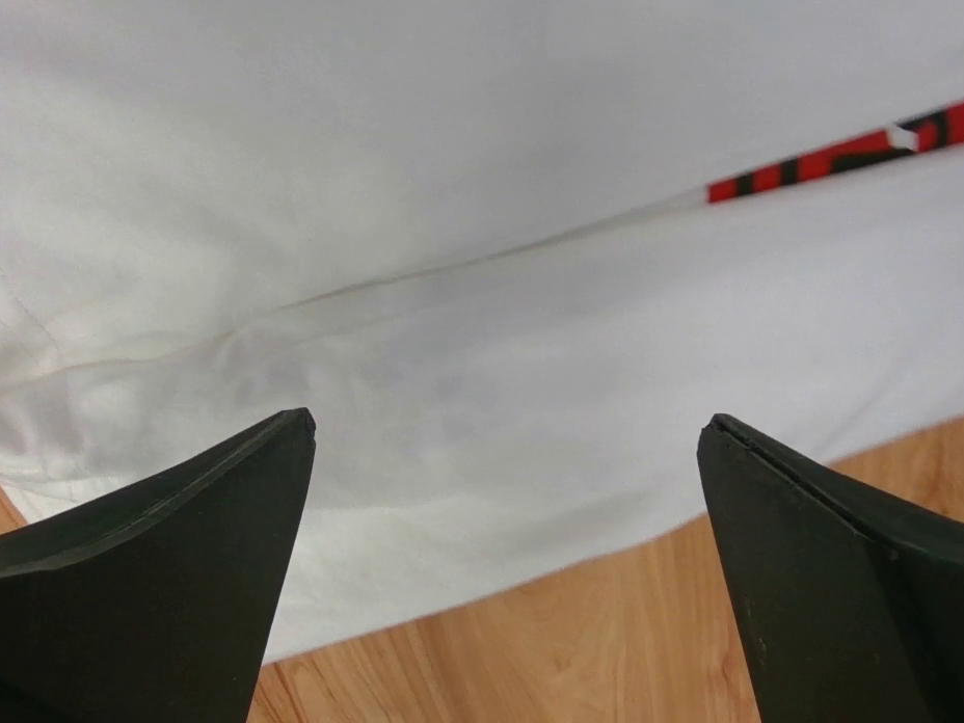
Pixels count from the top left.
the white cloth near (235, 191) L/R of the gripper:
left
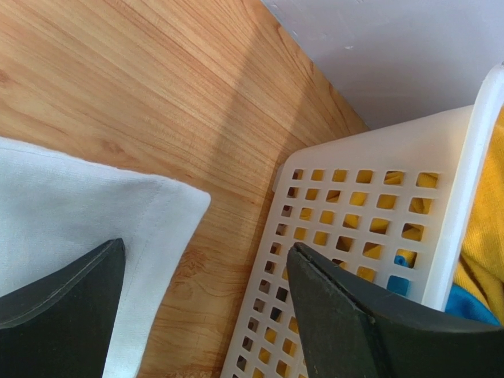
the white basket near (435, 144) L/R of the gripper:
right
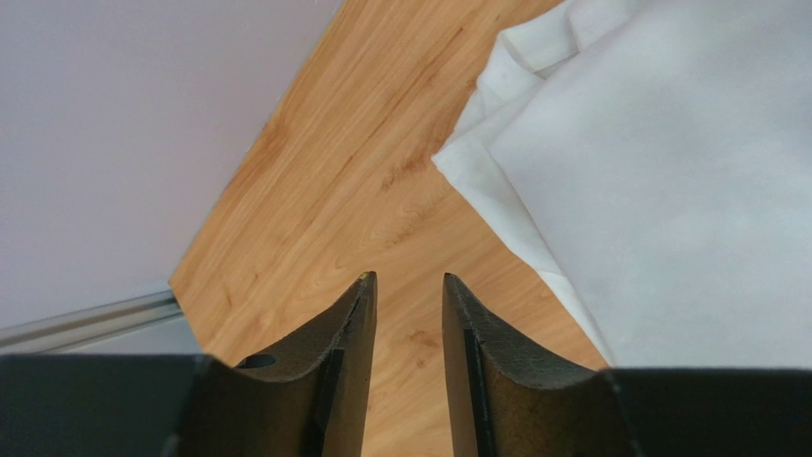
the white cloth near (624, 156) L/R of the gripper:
right
